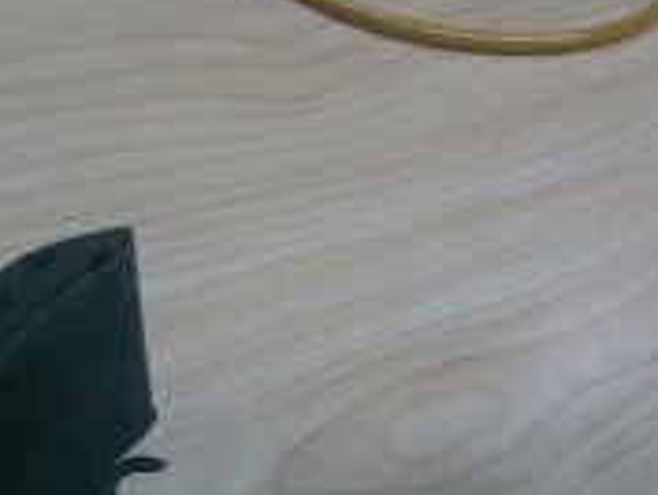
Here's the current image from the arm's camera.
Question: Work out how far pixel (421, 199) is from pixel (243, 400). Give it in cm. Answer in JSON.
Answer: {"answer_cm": 6.4}

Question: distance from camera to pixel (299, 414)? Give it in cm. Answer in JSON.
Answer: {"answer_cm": 14.3}

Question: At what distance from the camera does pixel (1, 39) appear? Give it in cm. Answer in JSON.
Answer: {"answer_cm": 21.4}

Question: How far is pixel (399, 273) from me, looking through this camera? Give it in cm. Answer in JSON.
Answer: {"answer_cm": 16.6}

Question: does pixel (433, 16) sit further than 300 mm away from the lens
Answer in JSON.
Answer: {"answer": false}

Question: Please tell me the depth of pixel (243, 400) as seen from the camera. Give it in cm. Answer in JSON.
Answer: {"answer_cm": 14.5}

